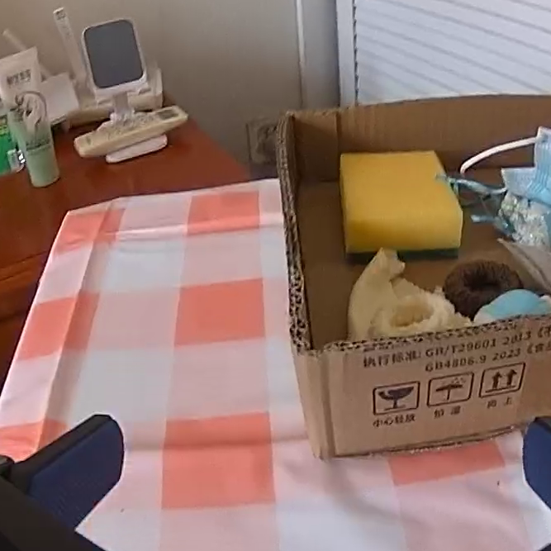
Estimate the width of the yellow sponge: is it above 39 millimetres?
A: Yes
B: No
A
In camera terms, the target is the cardboard box at pixel [452, 386]: what left/right, up/down and forward/back move should the yellow sponge at pixel [396, 203] make to get there?
A: 11 millimetres to the right / 90 millimetres up / 108 millimetres back
B: 11 millimetres to the right / 90 millimetres down / 108 millimetres back
B
